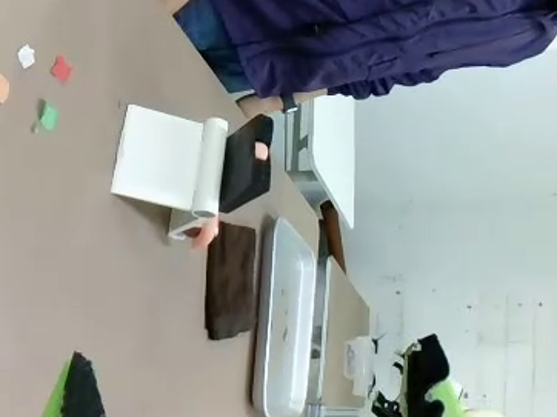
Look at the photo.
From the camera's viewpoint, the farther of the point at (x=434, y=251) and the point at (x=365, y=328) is the point at (x=434, y=251).
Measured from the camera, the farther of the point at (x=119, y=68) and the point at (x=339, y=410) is the point at (x=339, y=410).
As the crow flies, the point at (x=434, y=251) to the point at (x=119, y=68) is 383 cm.
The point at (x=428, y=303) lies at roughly 398 cm from the camera.
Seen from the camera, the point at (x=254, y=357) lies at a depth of 92 cm.
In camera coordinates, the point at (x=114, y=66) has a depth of 55 cm.
